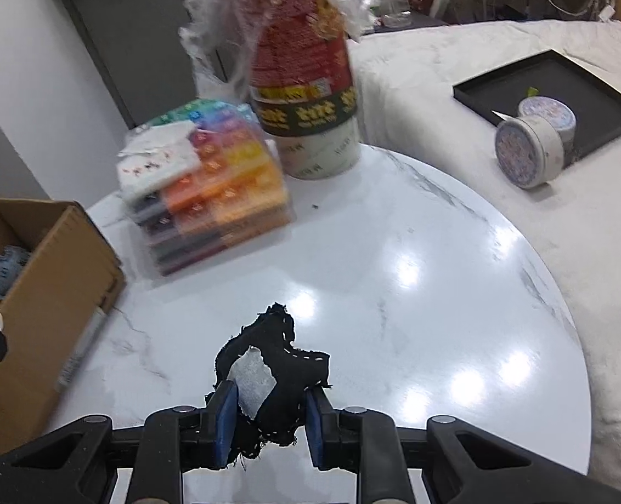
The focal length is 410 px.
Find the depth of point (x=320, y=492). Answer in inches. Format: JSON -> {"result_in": 8}
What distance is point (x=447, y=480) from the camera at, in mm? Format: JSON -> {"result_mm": 68}
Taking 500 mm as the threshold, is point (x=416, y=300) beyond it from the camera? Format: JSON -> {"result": false}
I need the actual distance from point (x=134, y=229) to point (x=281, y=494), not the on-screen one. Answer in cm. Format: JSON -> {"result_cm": 31}
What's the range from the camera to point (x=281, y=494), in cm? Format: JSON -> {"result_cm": 21}
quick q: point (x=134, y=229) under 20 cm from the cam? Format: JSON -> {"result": false}
